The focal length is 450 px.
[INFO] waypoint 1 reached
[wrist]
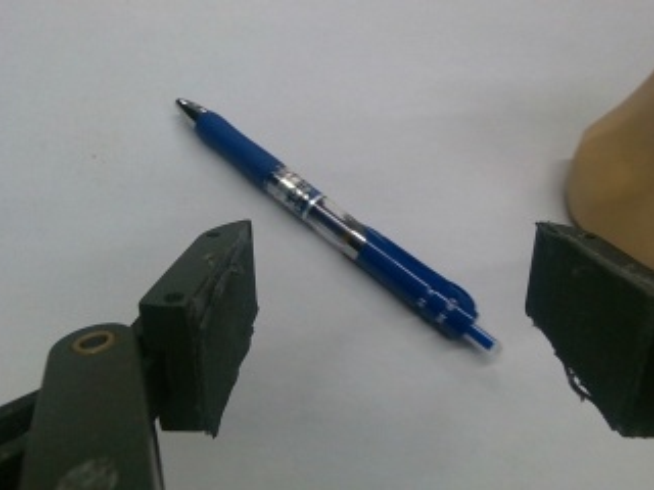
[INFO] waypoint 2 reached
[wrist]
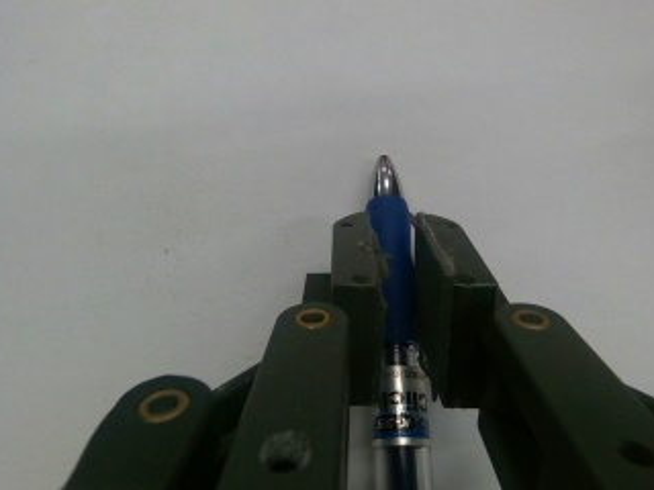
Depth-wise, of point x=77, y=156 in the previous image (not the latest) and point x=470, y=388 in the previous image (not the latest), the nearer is point x=470, y=388 in the previous image (not the latest).
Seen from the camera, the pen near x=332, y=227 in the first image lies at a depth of 0.153 metres.
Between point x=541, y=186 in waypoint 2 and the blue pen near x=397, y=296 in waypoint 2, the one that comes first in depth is the blue pen near x=397, y=296 in waypoint 2.
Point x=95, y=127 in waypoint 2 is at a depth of 0.139 metres.
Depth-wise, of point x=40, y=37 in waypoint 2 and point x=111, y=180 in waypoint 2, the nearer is point x=111, y=180 in waypoint 2.
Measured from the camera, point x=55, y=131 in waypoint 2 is 0.138 metres away.
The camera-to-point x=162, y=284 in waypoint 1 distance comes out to 0.074 metres.
